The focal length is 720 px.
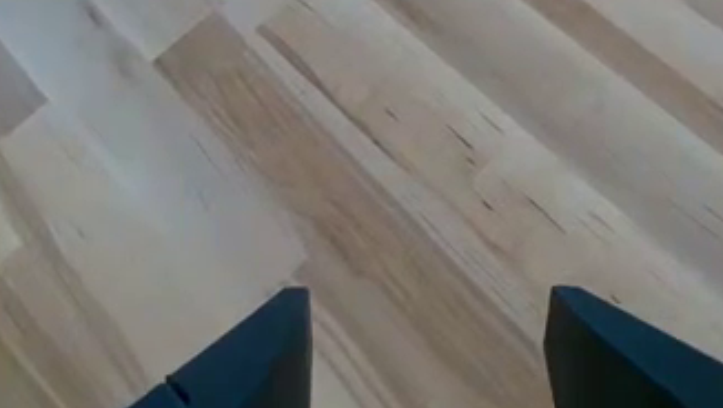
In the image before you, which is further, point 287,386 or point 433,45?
point 433,45

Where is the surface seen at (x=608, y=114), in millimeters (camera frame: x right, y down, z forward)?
(98, -36, 280)

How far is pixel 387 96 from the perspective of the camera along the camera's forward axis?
29.6 centimetres

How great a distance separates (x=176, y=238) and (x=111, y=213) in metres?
0.03

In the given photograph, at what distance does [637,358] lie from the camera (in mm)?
78

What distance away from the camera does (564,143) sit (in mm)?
278

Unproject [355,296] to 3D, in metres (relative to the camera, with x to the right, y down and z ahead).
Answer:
(-0.002, 0.034, 0.269)

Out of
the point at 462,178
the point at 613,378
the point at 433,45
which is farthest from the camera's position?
the point at 433,45

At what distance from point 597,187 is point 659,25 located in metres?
0.08

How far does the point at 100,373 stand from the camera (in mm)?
272

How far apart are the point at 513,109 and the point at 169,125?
144mm

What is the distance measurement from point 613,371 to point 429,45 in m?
0.24

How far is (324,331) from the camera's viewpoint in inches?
10.46

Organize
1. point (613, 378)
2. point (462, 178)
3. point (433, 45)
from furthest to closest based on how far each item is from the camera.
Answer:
point (433, 45)
point (462, 178)
point (613, 378)

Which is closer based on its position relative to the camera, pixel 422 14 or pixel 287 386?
pixel 287 386

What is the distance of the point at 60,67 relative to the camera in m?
0.32

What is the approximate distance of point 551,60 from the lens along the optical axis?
29.1 centimetres

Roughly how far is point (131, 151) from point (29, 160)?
1.81 inches

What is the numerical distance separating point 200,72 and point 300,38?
1.81 inches

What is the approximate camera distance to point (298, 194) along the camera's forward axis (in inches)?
11.27

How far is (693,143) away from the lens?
0.890ft

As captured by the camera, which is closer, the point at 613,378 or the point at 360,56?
the point at 613,378

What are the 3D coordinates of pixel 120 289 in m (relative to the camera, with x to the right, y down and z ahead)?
(-0.094, 0.033, 0.283)
